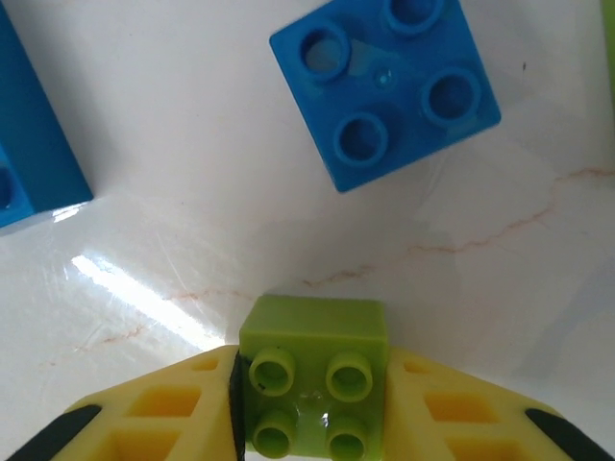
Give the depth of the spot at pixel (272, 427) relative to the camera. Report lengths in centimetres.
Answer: Relative to the camera, the spot at pixel (272, 427) sits at a depth of 8.3 centimetres.
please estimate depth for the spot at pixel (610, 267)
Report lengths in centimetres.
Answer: From the lens, the spot at pixel (610, 267) is about 8.5 centimetres away.
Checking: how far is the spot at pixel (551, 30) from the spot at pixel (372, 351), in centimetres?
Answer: The estimated distance from the spot at pixel (372, 351) to the spot at pixel (551, 30) is 7.5 centimetres.
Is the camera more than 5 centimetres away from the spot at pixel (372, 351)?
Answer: yes
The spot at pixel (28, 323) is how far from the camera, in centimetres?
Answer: Measured from the camera, the spot at pixel (28, 323) is 11.1 centimetres away.
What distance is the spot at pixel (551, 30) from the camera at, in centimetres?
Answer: In this image, the depth of the spot at pixel (551, 30) is roughly 7.6 centimetres.
